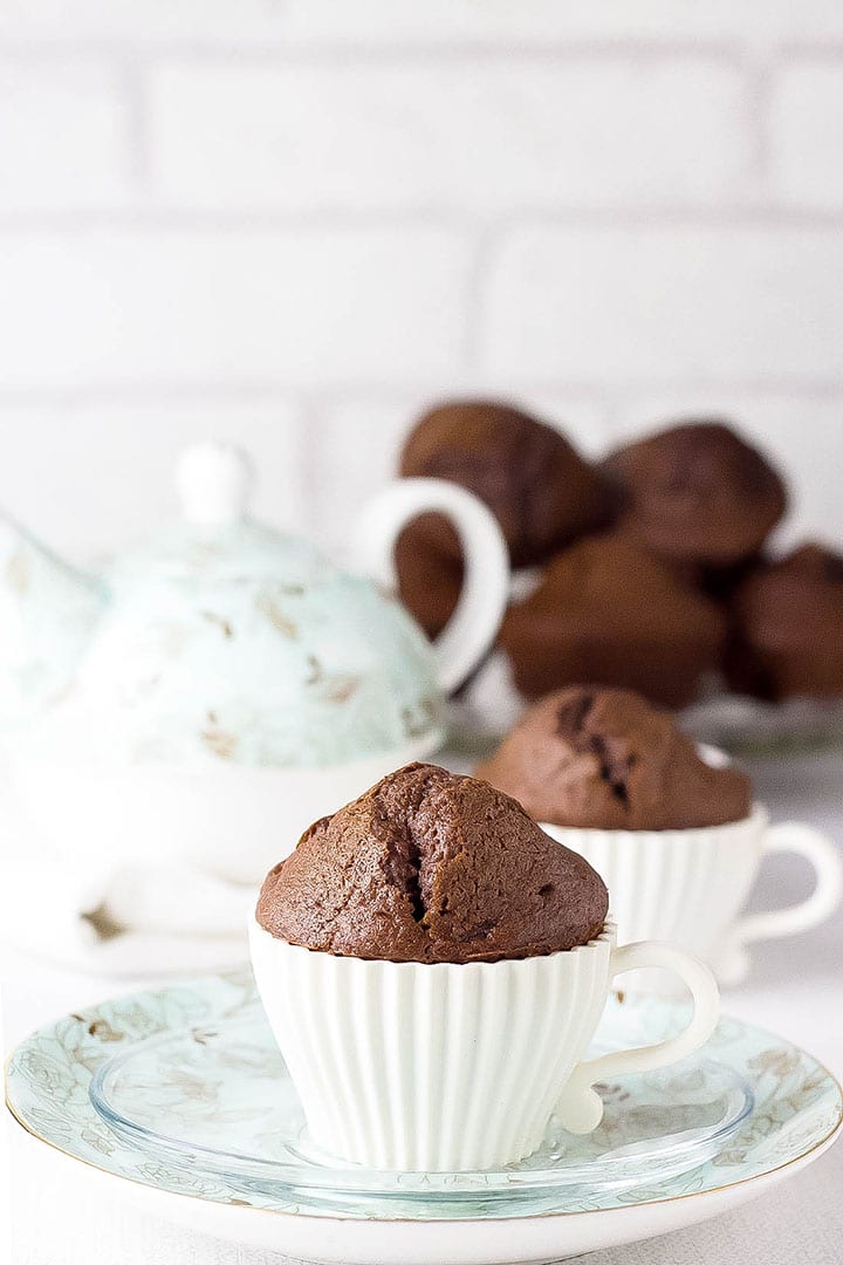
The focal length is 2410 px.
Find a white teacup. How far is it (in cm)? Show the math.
Position in the image: (458, 1047)
Edges: (283, 1055), (712, 1028)
Apparent size = √((712 - 283)² + (1055 - 1028)²) = 430 px
Actual size ≈ 9.3 cm
Distance from the camera = focal length · actual size / apparent size = 2410 · 9.3 / 430 = 52.1 cm
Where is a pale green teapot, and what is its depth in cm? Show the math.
Position in the image: (235, 672)
Edges: (15, 756), (505, 573)
Apparent size = √((505 - 15)² + (756 - 573)²) = 523 px
Actual size ≈ 15.5 cm
Distance from the camera = focal length · actual size / apparent size = 2410 · 15.5 / 523 = 71.4 cm
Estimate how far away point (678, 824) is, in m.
0.67
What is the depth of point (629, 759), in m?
0.67
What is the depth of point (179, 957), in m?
0.70
